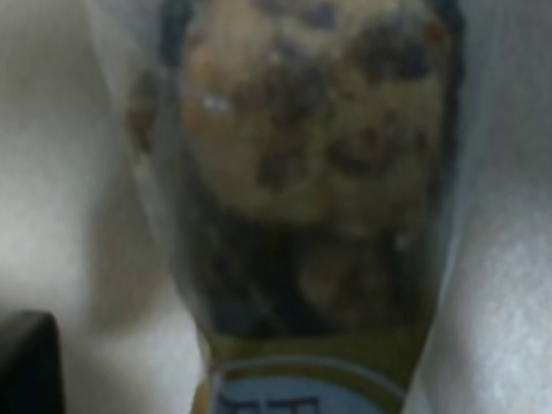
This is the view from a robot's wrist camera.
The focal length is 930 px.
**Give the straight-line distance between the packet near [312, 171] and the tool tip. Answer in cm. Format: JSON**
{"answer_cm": 4.2}

